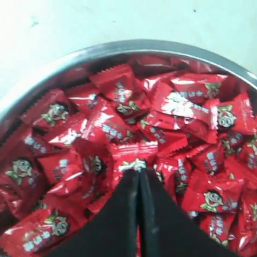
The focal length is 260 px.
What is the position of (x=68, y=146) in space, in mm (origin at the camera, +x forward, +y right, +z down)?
(170, -38, 11)

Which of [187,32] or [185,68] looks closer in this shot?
[185,68]

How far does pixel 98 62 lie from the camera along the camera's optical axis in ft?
0.54

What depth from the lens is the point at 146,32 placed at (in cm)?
20.2

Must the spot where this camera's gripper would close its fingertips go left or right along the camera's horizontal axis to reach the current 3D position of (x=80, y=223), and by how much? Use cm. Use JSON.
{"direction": "left", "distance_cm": 3.4}

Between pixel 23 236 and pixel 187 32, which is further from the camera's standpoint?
pixel 187 32

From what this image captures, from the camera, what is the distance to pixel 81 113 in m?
0.17

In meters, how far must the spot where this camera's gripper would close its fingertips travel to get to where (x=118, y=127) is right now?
0.06

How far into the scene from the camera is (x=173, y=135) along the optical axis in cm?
17.2

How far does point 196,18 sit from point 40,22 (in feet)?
0.39

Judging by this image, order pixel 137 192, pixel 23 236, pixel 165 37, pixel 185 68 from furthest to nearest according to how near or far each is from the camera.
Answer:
pixel 165 37 → pixel 185 68 → pixel 23 236 → pixel 137 192

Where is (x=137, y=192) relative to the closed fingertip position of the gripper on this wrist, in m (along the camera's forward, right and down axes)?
(-0.027, -0.002, -0.004)

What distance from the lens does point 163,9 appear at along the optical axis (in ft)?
0.67

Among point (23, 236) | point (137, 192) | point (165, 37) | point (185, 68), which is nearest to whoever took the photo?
point (137, 192)

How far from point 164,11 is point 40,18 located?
0.09 metres

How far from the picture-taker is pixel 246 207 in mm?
176

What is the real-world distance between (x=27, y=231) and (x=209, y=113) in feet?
0.42

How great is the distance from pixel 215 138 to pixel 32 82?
0.12 metres

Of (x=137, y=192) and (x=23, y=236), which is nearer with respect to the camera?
(x=137, y=192)

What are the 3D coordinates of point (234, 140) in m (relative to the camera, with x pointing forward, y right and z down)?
(0.184, 0.075, 0.008)

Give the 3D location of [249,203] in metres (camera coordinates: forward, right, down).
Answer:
(0.178, 0.081, 0.050)

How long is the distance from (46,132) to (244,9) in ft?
0.60

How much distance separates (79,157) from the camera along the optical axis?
0.15 meters

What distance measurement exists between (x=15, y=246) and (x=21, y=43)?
0.13 meters

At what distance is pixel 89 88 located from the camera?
174mm

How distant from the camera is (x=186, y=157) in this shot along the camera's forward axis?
0.592 ft

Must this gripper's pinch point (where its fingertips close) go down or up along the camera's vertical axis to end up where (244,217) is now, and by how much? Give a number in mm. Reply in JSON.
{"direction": "down", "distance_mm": 32}
